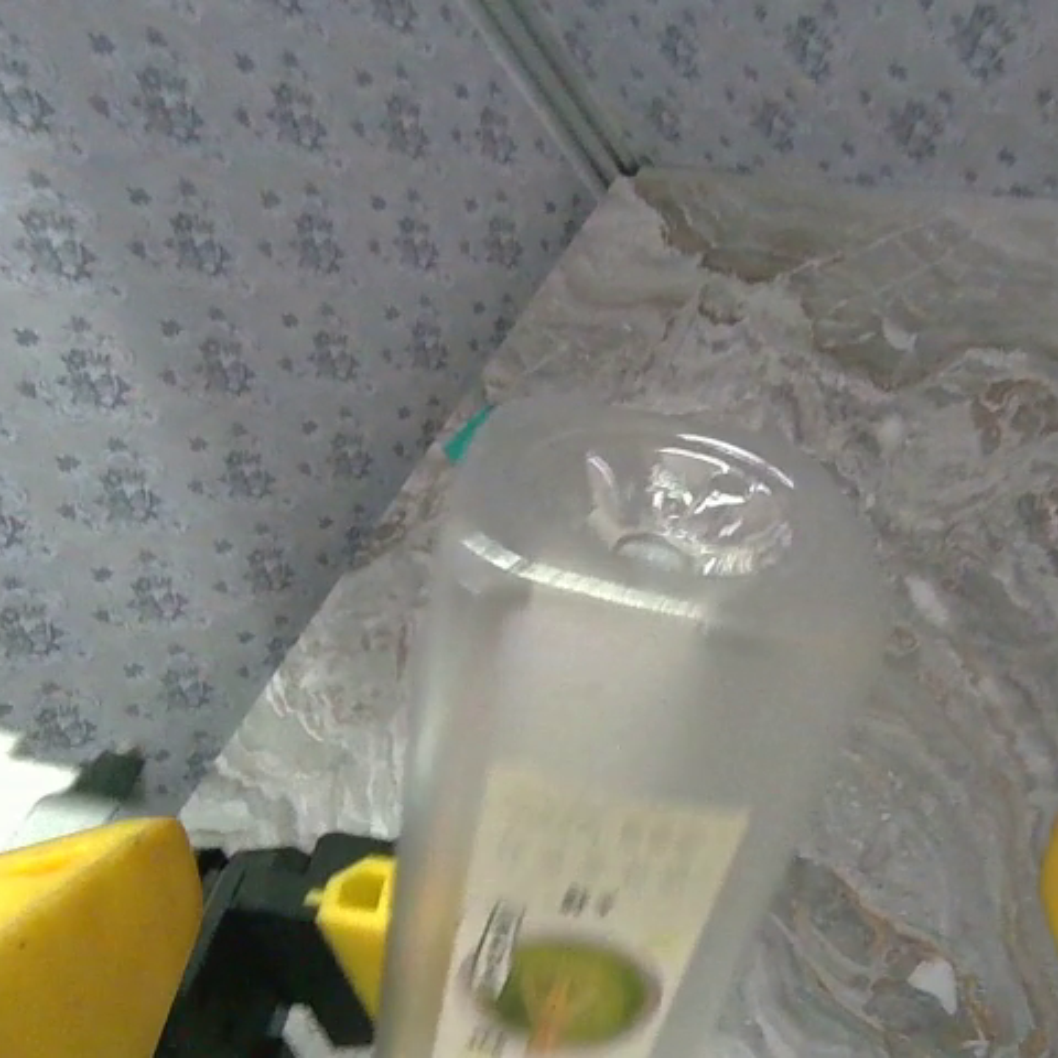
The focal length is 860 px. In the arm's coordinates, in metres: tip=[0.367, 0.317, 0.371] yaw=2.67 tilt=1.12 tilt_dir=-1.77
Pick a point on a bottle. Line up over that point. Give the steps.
Bottle: at (629, 748)
Where the gripper would land: (1049, 1045)
Gap right in the image ≈ -0.003 m
Gap up in the image ≈ 0.015 m
Image right, in the arm's axes = (cos(yaw), sin(yaw)) = (cos(2.67), sin(2.67)) = (-0.891, 0.454)
Image up, in the arm's axes = (-sin(yaw), cos(yaw)) = (-0.454, -0.891)
Move = gap right × image right + gap up × image up = -0.003 × (-0.891, 0.454) + 0.015 × (-0.454, -0.891) = (-0.004, -0.015) m
New position = tip + move = (0.367, 0.317) + (-0.004, -0.015) = (0.363, 0.302) m
Distance to move = √((-0.004)² + (-0.015)²) = 0.016 m
Lined up before the move (within 0.02 m)? 0.016 < 0.02, so yes
